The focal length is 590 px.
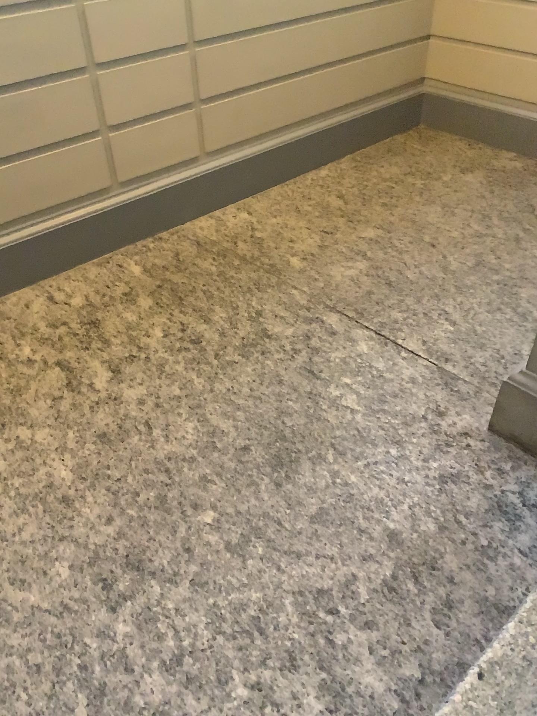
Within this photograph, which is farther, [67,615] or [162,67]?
[162,67]

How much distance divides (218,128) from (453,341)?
76.3 inches

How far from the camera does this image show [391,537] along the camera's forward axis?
191cm

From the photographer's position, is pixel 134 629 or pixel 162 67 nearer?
pixel 134 629

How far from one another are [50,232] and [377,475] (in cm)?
209

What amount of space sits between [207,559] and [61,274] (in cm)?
194

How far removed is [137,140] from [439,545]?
100 inches

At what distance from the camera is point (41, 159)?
2.91 m

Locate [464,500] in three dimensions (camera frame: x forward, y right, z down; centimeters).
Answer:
(200, 66, 51)

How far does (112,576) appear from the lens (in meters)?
1.83

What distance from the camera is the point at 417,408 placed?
7.73ft

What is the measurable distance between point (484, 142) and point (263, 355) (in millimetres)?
2918

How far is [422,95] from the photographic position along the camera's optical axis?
4.68 m

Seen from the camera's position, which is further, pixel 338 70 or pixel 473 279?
pixel 338 70

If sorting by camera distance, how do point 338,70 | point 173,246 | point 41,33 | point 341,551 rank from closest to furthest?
point 341,551, point 41,33, point 173,246, point 338,70

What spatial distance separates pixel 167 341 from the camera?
8.99 feet

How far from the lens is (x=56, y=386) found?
2521 millimetres

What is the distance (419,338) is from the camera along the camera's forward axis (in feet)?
8.88

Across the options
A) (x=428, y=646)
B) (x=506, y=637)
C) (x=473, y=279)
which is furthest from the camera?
(x=473, y=279)

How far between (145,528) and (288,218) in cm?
228

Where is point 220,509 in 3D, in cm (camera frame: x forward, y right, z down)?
(201, -16, 54)

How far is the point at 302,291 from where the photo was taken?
3.05 metres

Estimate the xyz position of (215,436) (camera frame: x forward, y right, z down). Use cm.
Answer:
(227, -20, 33)
